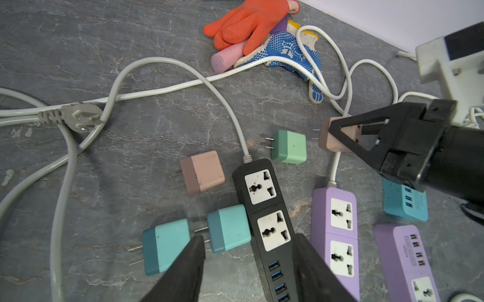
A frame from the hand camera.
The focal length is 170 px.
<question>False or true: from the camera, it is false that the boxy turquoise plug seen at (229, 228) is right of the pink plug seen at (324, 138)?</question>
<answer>True</answer>
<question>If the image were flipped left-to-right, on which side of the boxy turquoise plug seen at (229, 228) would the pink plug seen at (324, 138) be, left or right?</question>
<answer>Left</answer>
